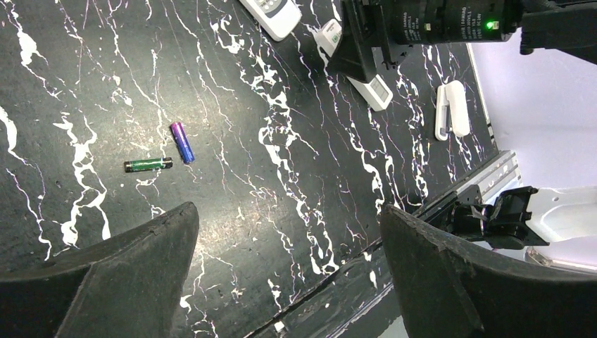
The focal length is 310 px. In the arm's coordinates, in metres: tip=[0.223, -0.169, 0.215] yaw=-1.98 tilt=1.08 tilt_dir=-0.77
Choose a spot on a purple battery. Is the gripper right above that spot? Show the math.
Purple battery: pixel (183, 144)
Where the gripper would land: (184, 203)
Offset right in the picture ≈ -0.006 m
Offset up in the picture ≈ 0.061 m
Picture right, in the arm's axes = (cos(yaw), sin(yaw)) = (cos(-1.98), sin(-1.98)) = (-0.398, -0.917)
Picture up, in the arm's axes = (-sin(yaw), cos(yaw)) = (0.917, -0.398)
Move = offset right × picture right + offset up × picture up = -0.006 × (-0.398, -0.917) + 0.061 × (0.917, -0.398) = (0.058, -0.019) m
Target = tip + move = (0.223, -0.169) + (0.058, -0.019) = (0.281, -0.188) m
Length of the move = √(0.058² + (-0.019)²) = 0.061 m
Lined up (within 0.02 m)? 0.061 ≥ 0.02, so no
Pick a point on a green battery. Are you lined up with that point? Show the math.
Green battery: pixel (156, 163)
Where the gripper would land: (184, 203)
Offset right in the picture ≈ -0.030 m
Offset up in the picture ≈ 0.039 m
Picture right, in the arm's axes = (cos(yaw), sin(yaw)) = (cos(-1.98), sin(-1.98)) = (-0.398, -0.917)
Picture up, in the arm's axes = (-sin(yaw), cos(yaw)) = (0.917, -0.398)
Move = offset right × picture right + offset up × picture up = -0.030 × (-0.398, -0.917) + 0.039 × (0.917, -0.398) = (0.048, 0.012) m
Target = tip + move = (0.223, -0.169) + (0.048, 0.012) = (0.271, -0.157) m
Length of the move = √(0.048² + 0.012²) = 0.049 m
Lined up (within 0.02 m)? 0.049 ≥ 0.02, so no
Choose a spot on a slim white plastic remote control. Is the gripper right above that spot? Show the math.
Slim white plastic remote control: pixel (277, 13)
Where the gripper would land: (184, 203)
Offset right in the picture ≈ 0.096 m
Offset up in the picture ≈ 0.232 m
Picture right, in the arm's axes = (cos(yaw), sin(yaw)) = (cos(-1.98), sin(-1.98)) = (-0.398, -0.917)
Picture up, in the arm's axes = (-sin(yaw), cos(yaw)) = (0.917, -0.398)
Move = offset right × picture right + offset up × picture up = 0.096 × (-0.398, -0.917) + 0.232 × (0.917, -0.398) = (0.175, -0.180) m
Target = tip + move = (0.223, -0.169) + (0.175, -0.180) = (0.398, -0.349) m
Length of the move = √(0.175² + (-0.180)²) = 0.251 m
Lined up (within 0.02 m)? 0.251 ≥ 0.02, so no
